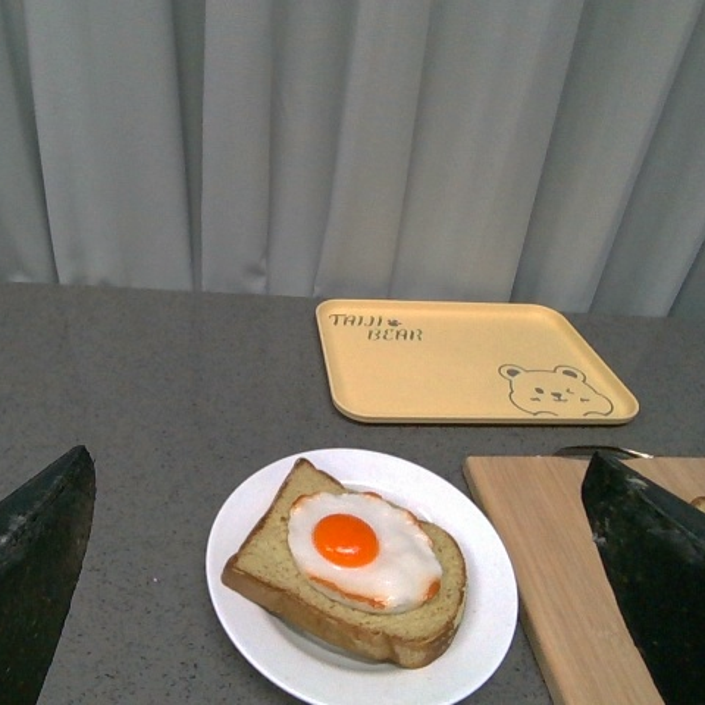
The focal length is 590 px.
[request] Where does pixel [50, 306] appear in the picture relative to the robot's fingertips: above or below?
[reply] above
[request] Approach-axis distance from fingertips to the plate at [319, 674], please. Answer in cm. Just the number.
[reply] 11.6
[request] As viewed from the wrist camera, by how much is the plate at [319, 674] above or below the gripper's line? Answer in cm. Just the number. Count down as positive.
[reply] 24.3
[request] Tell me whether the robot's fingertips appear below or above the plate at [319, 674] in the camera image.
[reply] above
